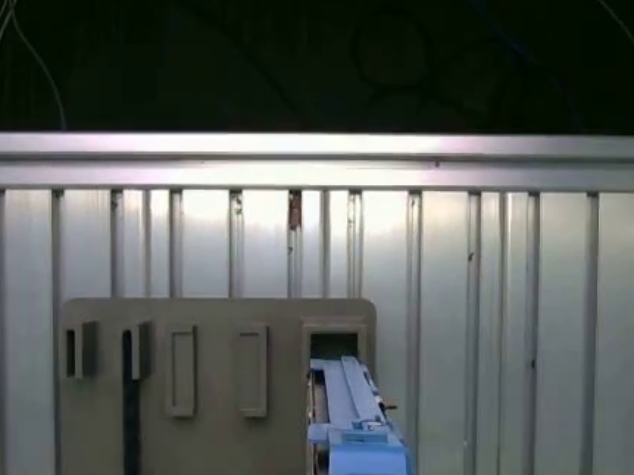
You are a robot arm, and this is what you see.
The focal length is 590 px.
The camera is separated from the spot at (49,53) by 126.2 centimeters.
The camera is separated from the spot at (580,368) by 38.6 centimeters.
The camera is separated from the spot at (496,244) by 39.0 centimeters.
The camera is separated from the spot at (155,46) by 126.0 centimeters.
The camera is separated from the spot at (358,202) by 39.6 centimeters.
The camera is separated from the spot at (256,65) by 125.4 centimeters.
